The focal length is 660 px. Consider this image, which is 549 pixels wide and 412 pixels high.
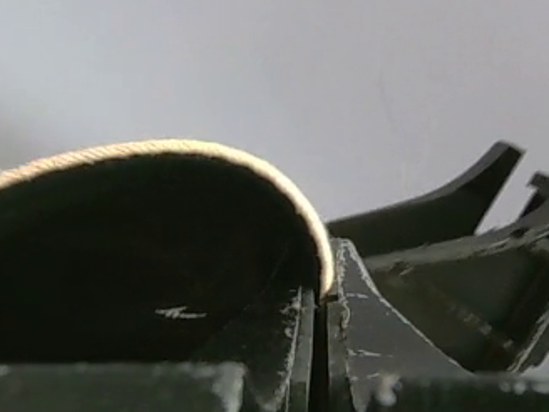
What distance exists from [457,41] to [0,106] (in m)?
0.45

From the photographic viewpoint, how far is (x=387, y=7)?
0.56m

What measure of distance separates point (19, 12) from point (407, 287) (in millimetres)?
489

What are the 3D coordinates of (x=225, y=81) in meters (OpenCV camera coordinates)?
(-0.048, -0.119, 0.621)

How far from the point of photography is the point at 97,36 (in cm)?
60.5

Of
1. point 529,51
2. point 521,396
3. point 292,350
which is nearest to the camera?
point 521,396

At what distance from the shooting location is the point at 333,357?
0.08m

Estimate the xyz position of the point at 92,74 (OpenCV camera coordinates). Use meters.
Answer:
(-0.173, -0.126, 0.631)

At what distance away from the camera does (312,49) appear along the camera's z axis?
23.23 inches

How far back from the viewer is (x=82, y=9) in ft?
1.94

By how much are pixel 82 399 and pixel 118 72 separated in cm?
62.3

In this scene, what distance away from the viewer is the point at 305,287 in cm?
11.3

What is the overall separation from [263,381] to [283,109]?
1.875ft

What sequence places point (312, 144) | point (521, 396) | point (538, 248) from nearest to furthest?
point (521, 396)
point (538, 248)
point (312, 144)

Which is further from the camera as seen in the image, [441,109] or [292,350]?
[441,109]

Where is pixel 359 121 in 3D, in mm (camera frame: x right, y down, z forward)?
(80, -83, 633)

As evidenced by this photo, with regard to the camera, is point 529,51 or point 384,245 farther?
point 529,51

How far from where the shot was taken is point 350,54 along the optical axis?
588 mm

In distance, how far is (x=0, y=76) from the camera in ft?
2.10

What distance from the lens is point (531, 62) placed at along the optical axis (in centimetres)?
57.3

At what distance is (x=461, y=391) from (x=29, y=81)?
0.67 meters

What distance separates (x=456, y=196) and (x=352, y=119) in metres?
0.30

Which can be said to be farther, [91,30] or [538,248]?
[91,30]
